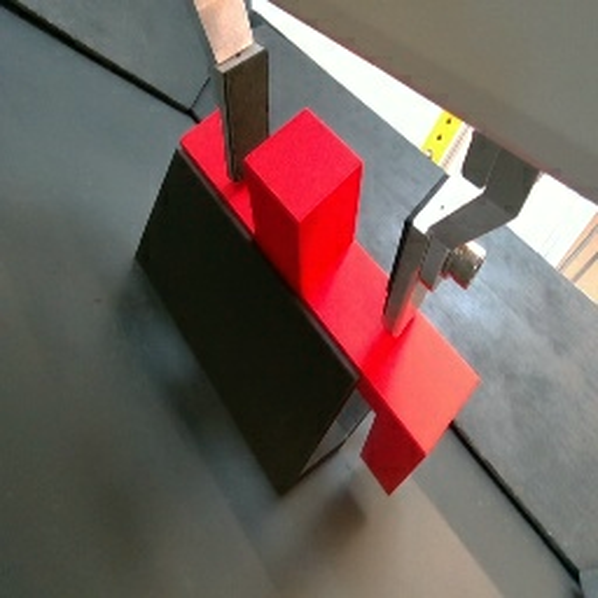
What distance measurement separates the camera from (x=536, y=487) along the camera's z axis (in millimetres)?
300

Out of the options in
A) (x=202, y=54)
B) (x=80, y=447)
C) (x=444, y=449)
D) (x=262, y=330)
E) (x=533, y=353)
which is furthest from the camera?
(x=202, y=54)

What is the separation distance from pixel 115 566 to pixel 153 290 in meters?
0.11

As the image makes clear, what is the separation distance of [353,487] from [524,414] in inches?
9.11

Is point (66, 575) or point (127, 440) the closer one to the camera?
point (66, 575)

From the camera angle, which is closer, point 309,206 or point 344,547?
point 309,206

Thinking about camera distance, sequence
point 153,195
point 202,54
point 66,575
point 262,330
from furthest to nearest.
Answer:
1. point 202,54
2. point 153,195
3. point 262,330
4. point 66,575

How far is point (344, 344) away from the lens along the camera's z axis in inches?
5.25

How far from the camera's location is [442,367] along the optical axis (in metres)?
0.13

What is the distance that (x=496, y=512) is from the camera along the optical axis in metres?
0.27

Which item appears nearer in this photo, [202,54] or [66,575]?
[66,575]

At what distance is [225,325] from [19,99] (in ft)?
0.61

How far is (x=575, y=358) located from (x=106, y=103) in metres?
0.47

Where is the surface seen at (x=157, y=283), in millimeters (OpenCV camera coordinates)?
(-67, -7, 181)

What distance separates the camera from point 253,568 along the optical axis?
0.377ft

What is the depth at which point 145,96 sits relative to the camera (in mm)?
423

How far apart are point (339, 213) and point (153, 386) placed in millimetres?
86

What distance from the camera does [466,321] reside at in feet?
1.20

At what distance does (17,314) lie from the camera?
0.12 m

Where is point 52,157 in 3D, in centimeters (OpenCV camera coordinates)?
(-13.5, -6.1, 20.4)

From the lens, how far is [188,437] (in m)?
0.13

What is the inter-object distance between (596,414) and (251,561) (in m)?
0.35

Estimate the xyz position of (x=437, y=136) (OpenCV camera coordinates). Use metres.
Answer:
(0.202, -0.172, 0.504)
